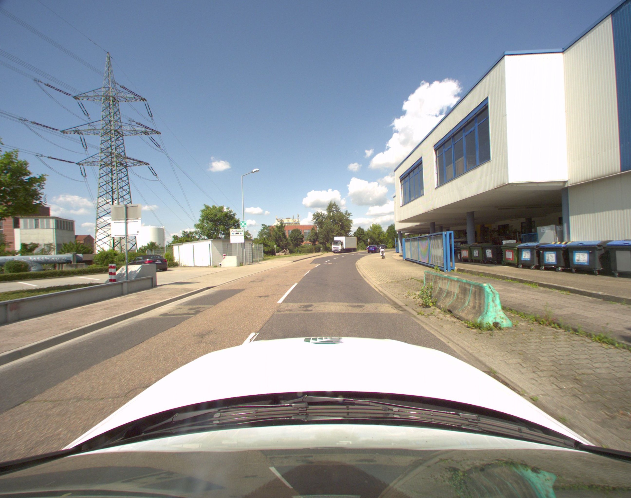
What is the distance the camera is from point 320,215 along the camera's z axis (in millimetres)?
55416

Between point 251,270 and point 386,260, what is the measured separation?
44.5ft

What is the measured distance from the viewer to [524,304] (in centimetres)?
532

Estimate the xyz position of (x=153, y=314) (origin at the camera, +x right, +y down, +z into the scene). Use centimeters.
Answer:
(-432, 171, 614)

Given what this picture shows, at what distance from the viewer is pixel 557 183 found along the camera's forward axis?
38.2ft

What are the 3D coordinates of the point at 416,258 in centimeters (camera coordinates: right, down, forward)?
(748, 86, 1837)

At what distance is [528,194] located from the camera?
49.7 ft

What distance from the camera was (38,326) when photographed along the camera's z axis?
4.95 m

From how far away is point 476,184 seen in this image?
14.0 m

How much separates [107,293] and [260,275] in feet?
25.1

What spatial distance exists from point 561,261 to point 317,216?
46635 millimetres

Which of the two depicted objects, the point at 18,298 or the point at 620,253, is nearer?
the point at 18,298

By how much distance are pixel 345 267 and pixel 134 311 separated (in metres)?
13.9

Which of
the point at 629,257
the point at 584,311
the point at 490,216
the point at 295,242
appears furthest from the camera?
the point at 295,242

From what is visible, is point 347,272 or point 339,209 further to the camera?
point 339,209

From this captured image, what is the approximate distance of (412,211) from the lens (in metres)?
23.9

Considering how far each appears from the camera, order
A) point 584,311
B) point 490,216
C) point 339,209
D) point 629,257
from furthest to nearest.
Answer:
1. point 339,209
2. point 490,216
3. point 629,257
4. point 584,311

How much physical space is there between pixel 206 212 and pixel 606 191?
47.1m

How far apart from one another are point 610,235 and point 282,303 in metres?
14.2

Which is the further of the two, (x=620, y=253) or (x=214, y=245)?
(x=214, y=245)

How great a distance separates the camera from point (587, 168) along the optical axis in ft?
34.9

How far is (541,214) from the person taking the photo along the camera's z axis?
2750 cm

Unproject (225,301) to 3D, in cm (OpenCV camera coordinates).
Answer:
(-287, 162, 716)
